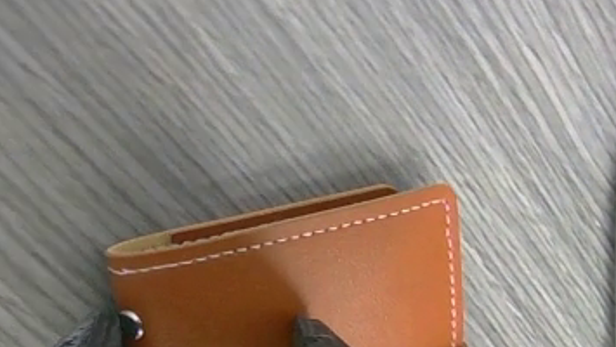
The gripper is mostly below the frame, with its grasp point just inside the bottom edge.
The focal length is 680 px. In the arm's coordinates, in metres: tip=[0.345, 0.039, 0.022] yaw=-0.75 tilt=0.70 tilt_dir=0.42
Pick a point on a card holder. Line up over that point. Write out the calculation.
Card holder: at (366, 259)
Going straight down, the gripper lands at: (205, 336)
Error right in the image ≈ 0.034 m
Error up in the image ≈ 0.016 m
Image right, in the arm's axes = (cos(yaw), sin(yaw)) = (cos(-0.75), sin(-0.75)) = (0.732, -0.682)
Image up, in the arm's axes = (-sin(yaw), cos(yaw)) = (0.682, 0.732)
Move = error right × image right + error up × image up = 0.034 × (0.732, -0.682) + 0.016 × (0.682, 0.732) = (0.036, -0.011) m
Goal = tip + move = (0.345, 0.039) + (0.036, -0.011) = (0.381, 0.028) m
Distance to move = √(0.036² + (-0.011)²) = 0.038 m
Lined up to begin with (within 0.02 m)? 0.038 ≥ 0.02, so no
